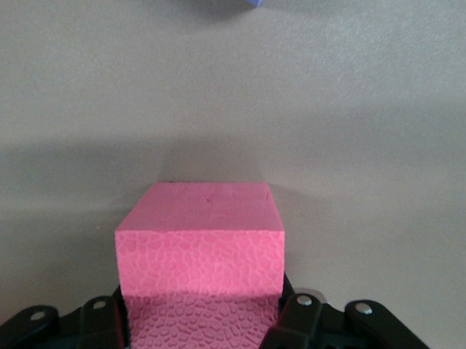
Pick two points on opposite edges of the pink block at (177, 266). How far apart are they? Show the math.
True span: about 5.7 cm
Edges: (118, 266), (283, 266)
Apparent span = 283 - 118 = 165 px
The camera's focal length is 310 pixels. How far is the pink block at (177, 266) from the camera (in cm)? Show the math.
Depth = focal length * true span / apparent span = 310 * 5.7 / 165 = 10.7 cm
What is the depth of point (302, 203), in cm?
16.8
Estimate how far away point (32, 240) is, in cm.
17.5
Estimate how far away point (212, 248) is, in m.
0.11
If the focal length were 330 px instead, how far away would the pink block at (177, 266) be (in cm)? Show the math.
Depth = focal length * true span / apparent span = 330 * 5.7 / 165 = 11.4 cm
